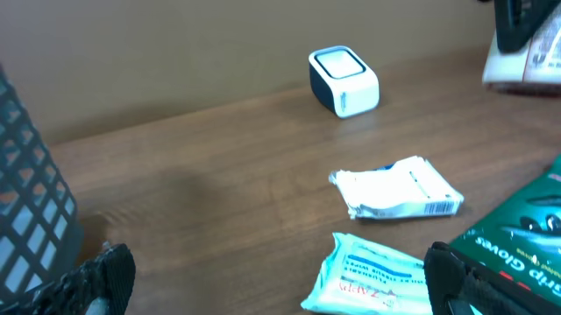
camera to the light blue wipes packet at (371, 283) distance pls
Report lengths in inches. 8.4
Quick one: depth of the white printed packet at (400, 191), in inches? 12.2
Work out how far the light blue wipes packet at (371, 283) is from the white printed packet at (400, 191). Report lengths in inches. 5.1
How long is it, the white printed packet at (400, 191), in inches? 4.7
